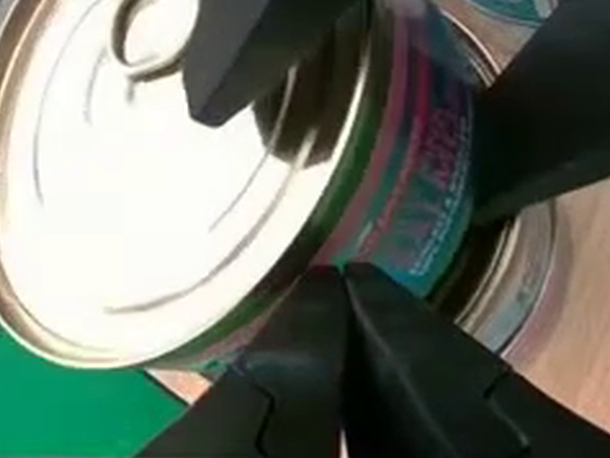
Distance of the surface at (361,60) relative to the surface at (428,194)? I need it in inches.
Roughly 0.9 inches.
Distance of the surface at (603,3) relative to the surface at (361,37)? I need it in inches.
Roughly 1.9 inches.
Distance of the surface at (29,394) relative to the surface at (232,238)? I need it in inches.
Roughly 10.4 inches.
